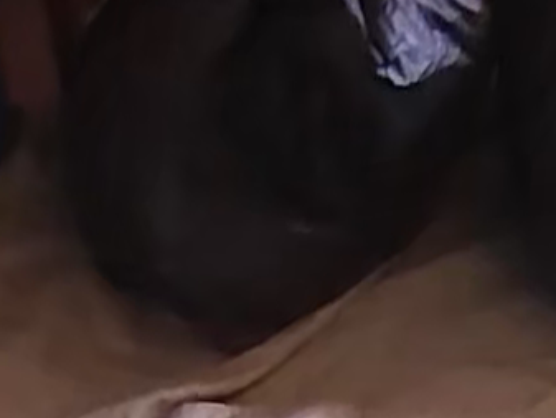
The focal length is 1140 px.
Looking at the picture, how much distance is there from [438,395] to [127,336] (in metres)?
0.284

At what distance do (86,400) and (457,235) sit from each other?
371 mm

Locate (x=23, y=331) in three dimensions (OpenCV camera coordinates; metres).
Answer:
(-0.237, 0.114, 1.049)

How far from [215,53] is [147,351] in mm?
274

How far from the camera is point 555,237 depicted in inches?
41.22

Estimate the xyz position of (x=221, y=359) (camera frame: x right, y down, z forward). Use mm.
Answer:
(-51, 137, 1026)

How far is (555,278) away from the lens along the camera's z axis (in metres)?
1.073

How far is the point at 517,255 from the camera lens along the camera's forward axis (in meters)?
1.064

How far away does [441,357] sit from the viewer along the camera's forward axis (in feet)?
3.503

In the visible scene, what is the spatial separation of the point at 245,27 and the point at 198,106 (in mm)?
95

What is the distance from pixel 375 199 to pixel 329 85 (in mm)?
125

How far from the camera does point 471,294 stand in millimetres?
1081

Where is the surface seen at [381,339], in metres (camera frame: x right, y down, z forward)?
(0.097, 0.123, 1.068)

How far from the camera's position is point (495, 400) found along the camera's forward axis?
3.336 feet

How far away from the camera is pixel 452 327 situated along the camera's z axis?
107.9cm

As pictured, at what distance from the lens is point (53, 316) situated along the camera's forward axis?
1047mm

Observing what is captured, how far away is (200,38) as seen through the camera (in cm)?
95.7
